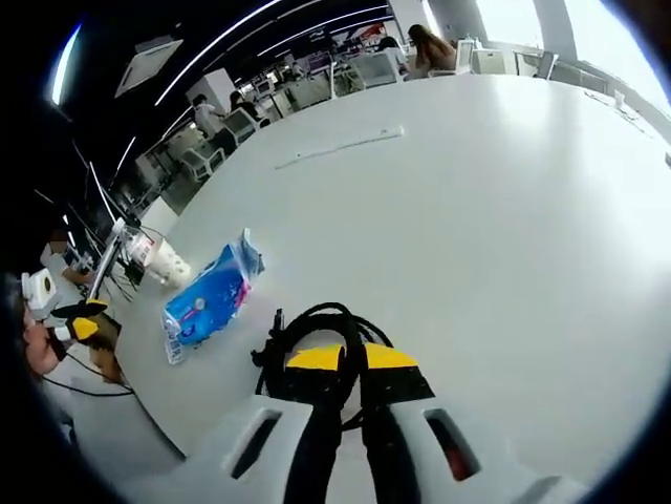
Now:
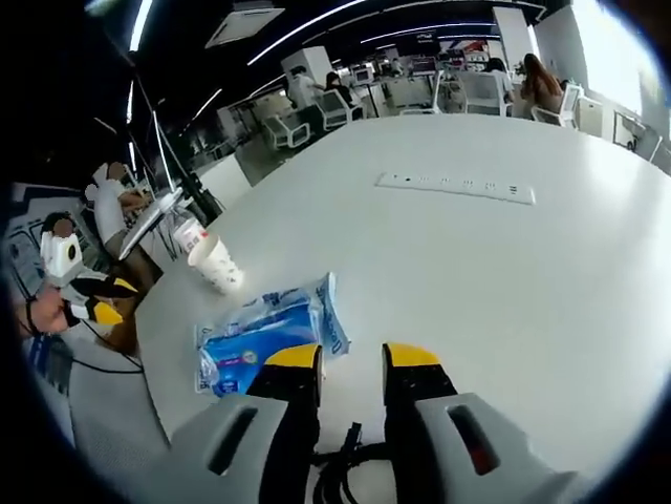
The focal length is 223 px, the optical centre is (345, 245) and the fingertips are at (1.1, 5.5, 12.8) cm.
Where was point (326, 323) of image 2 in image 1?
[247, 257]
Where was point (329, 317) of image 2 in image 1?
[247, 251]
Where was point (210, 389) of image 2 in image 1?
[181, 352]
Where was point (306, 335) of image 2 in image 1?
[232, 264]
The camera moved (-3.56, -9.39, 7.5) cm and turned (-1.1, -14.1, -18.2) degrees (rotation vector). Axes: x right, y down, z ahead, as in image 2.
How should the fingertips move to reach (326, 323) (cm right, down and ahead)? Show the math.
Same point in image 1: (247, 257)
Lens distortion: small
With the camera's turn undone = (247, 257) rotated by (1.1, 14.1, 18.2) degrees = (308, 231)
Shift in y = 231 - 323 = -92 px
Pixels from centre = 231 - 245 = -14 px
Depth = (focal length * move down - pixels from centre * move ahead) / shift = (223 * (-9.39) - (-14) * 7.5) / (-92) = (-2093.97 - (-105)) / (-92) = -1988.97 / (-92) = 21.6 cm
Right of the camera ~ -1.9 cm
Down from the camera ~ 7.9 cm
From the fingertips = (right, down, depth) - fingertips = (-1.9, 7.9, 21.6) - (1.1, 5.5, 12.8) = (-3.0, 2.4, 8.8) cm
Between the fingers? no
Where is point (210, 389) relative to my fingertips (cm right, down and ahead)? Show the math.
Same point in image 1: (181, 352)
Lens distortion: too large to triangulate
Estimated depth ~ 18.0 cm
Right of the camera ~ -15.5 cm
Down from the camera ~ 16.4 cm
From the fingertips = (right, down, depth) - fingertips = (-15.5, 16.4, 18.0) - (1.1, 5.5, 12.8) = (-16.6, 10.9, 5.2) cm
Between the fingers? no
